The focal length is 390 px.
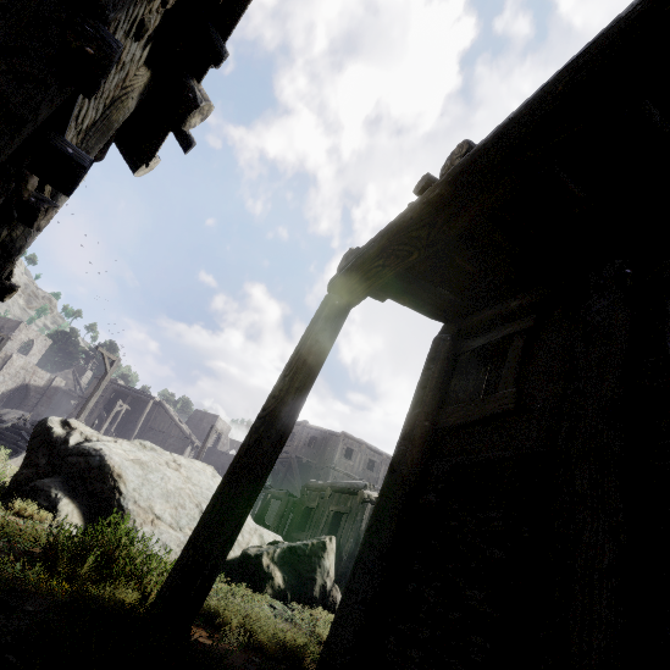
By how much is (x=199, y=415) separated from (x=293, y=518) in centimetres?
4610

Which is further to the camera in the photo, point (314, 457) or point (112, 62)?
point (314, 457)

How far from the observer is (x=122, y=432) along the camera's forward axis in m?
42.0

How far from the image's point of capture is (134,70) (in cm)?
455

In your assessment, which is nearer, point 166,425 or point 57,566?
point 57,566

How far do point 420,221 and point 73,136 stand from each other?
346cm

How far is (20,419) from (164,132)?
77.6ft

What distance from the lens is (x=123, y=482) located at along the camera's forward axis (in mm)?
7933

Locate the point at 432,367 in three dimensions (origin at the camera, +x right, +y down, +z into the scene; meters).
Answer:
(1.49, 0.51, 5.91)

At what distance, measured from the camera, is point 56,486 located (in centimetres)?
746

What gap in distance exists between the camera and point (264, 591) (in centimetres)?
763

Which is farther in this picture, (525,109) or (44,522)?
(44,522)

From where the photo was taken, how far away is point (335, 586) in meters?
8.43

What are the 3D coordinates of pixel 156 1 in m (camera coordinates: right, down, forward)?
(-1.65, -3.10, 3.69)

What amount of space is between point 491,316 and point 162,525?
759cm

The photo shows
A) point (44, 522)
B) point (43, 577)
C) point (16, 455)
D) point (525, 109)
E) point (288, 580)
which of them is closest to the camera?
point (525, 109)

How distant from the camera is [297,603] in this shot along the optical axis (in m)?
7.75

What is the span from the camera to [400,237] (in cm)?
425

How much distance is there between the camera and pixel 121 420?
4265 centimetres

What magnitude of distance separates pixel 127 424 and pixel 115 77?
45.5 m

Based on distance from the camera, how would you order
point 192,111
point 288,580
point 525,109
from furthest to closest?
point 288,580, point 192,111, point 525,109

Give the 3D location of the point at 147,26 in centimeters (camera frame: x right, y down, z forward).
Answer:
(-159, -261, 335)

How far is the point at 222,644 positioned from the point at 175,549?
437 cm
